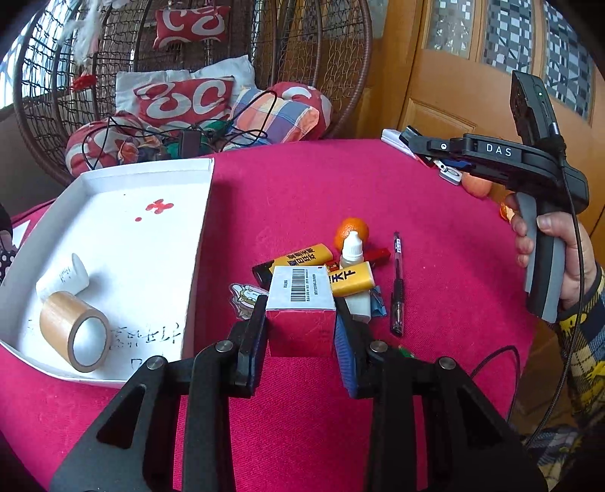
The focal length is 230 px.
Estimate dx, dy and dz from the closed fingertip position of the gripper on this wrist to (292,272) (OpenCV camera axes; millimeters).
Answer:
(-4, -20, 2)

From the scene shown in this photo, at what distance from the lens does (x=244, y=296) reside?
0.18m

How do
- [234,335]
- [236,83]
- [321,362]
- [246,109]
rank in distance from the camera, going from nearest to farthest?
1. [234,335]
2. [321,362]
3. [246,109]
4. [236,83]

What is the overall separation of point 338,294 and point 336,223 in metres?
0.14

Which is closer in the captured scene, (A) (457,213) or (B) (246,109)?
(A) (457,213)

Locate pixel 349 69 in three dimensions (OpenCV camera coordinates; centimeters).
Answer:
(15.4, -54.9, 55.2)

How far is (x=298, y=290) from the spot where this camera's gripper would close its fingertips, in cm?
2.0

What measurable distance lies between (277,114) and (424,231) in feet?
1.46

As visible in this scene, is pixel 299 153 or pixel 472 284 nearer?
pixel 472 284

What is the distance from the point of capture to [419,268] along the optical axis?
24.6 centimetres

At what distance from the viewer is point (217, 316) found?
0.17 m

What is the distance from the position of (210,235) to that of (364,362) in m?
0.22

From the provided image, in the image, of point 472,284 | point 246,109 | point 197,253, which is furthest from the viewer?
point 246,109

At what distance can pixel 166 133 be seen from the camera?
1.955 feet

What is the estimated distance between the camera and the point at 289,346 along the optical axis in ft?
0.35

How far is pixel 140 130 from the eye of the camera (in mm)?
488

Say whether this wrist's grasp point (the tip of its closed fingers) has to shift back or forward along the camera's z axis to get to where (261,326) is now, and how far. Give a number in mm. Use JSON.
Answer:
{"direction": "back", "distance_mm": 37}

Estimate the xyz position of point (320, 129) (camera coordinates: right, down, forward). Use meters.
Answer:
(0.049, -0.282, 0.505)

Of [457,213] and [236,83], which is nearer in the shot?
[457,213]

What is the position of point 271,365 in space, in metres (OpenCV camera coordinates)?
(-0.020, 0.086, 0.153)

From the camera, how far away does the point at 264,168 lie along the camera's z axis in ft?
1.25

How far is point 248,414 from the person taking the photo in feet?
0.40

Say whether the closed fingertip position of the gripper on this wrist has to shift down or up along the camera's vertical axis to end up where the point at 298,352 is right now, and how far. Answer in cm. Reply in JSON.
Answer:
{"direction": "down", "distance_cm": 1.9}

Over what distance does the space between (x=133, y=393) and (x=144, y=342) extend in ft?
0.38

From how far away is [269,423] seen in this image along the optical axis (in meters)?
0.12

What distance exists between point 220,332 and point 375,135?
780 mm

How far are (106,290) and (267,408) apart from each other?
0.590 feet
